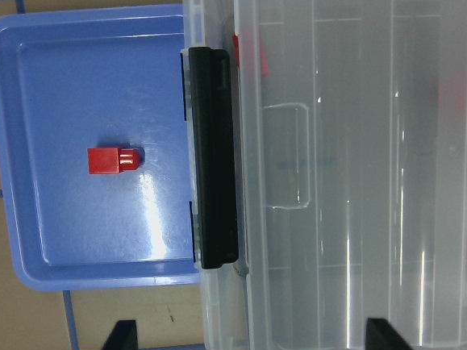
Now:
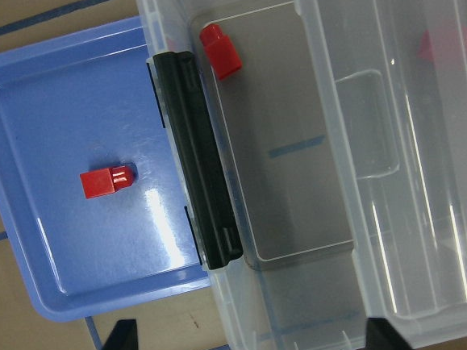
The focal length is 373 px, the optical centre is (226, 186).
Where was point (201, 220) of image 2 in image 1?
[204, 218]
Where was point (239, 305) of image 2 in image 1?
[223, 308]
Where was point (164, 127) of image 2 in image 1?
[186, 119]
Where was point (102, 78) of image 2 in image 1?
[128, 58]
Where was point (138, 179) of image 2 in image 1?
[143, 164]
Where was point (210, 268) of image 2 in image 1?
[204, 267]
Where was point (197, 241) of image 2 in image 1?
[195, 238]
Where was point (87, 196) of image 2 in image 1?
[90, 171]
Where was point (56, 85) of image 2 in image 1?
[80, 55]
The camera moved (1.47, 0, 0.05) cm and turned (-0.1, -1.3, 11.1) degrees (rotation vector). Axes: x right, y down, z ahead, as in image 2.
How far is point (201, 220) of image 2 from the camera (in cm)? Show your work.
Match in image 1: (204, 218)
Lens distortion: small
Corrected for the turn = (204, 218) rotated by (0.1, 1.3, -11.1) degrees = (219, 220)
Parallax in x = 219 - 201 = 18 px
Pixels from centre = 219 - 226 = -7 px
Depth = (focal length * move right - pixels from centre * move ahead) / parallax = (373 * 1.47 - (-7) * 0.05) / 18 = (548.31 - (-0.35)) / 18 = 548.66 / 18 = 30.5 cm
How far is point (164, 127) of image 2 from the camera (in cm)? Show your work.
Match in image 1: (186, 119)
Lens distortion: small
Corrected for the turn = (186, 119) rotated by (0.1, 1.3, -11.1) degrees = (182, 127)
Parallax in x = 182 - 164 = 18 px
Pixels from centre = 182 - 226 = -44 px
Depth = (focal length * move right - pixels from centre * move ahead) / parallax = (373 * 1.47 - (-44) * 0.05) / 18 = (548.31 - (-2.2)) / 18 = 550.51 / 18 = 30.6 cm
